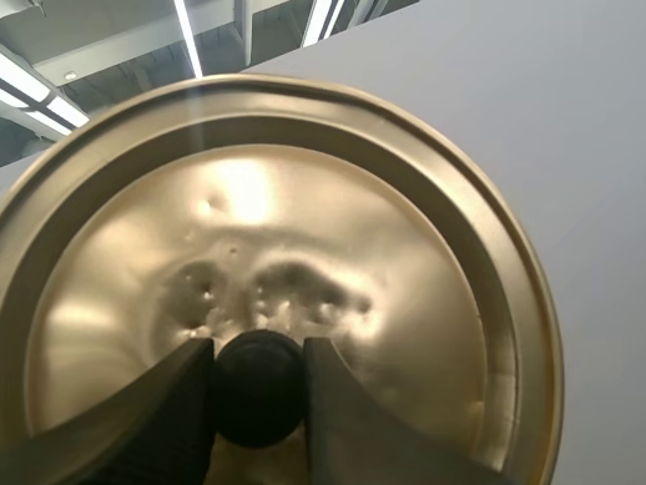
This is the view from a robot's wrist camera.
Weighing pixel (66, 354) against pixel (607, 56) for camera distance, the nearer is pixel (66, 354).
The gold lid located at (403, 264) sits 14 cm from the camera.
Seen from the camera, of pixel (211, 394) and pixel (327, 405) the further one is pixel (211, 394).
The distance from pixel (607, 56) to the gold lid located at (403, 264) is 17 cm.
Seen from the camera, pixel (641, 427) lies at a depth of 20 cm.
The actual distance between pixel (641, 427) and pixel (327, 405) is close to 19 cm.
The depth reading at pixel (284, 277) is 14 cm.
